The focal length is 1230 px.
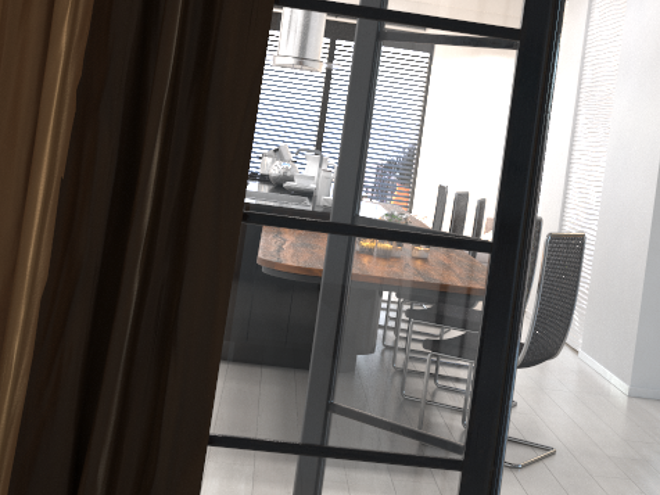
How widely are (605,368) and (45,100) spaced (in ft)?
19.4

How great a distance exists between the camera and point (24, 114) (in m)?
2.55

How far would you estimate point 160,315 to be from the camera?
8.44ft

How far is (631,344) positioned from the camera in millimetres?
7324

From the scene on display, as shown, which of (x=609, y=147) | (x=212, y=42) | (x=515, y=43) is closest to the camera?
(x=212, y=42)

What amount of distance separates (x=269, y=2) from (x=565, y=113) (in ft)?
24.8

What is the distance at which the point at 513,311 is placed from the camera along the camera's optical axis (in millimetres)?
2933

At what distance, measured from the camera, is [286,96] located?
9.44ft

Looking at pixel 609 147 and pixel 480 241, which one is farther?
pixel 609 147

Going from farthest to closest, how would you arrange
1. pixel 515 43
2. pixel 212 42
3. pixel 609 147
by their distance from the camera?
pixel 609 147 > pixel 515 43 > pixel 212 42

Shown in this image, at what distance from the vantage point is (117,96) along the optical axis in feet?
8.32

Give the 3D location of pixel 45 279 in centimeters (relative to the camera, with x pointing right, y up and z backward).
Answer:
(-58, -6, -259)

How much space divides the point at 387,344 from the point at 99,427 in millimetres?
729

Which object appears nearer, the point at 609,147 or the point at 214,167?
the point at 214,167

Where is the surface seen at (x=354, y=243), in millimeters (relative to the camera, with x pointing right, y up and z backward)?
(58, 11, -2917)

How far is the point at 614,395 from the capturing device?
7230 mm

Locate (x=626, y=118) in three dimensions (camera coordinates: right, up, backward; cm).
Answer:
(195, 84, -795)

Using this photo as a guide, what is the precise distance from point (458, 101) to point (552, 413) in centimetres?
392

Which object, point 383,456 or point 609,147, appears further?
point 609,147

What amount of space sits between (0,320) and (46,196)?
0.89ft

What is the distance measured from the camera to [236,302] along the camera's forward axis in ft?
9.58

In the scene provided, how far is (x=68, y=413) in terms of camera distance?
2579mm

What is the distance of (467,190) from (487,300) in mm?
265
